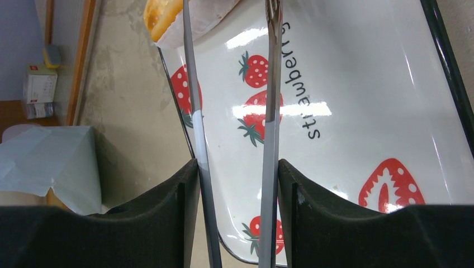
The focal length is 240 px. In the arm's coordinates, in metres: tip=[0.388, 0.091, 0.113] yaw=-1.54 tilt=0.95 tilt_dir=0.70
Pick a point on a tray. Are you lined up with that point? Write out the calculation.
Tray: at (375, 125)
Going straight down, the gripper lands at: (308, 138)
Gap right in the image ≈ 0.055 m
Gap up in the image ≈ 0.016 m
Image right, in the arm's axes = (cos(yaw), sin(yaw)) = (cos(-1.54), sin(-1.54)) = (0.031, -1.000)
Image up, in the arm's axes = (-sin(yaw), cos(yaw)) = (1.000, 0.031)
Move = gap right × image right + gap up × image up = 0.055 × (0.031, -1.000) + 0.016 × (1.000, 0.031) = (0.018, -0.055) m
Goal = tip + move = (0.388, 0.091) + (0.018, -0.055) = (0.406, 0.036) m
Distance to move = √(0.018² + (-0.055)²) = 0.058 m
Lined up (within 0.02 m)? 0.058 ≥ 0.02, so no
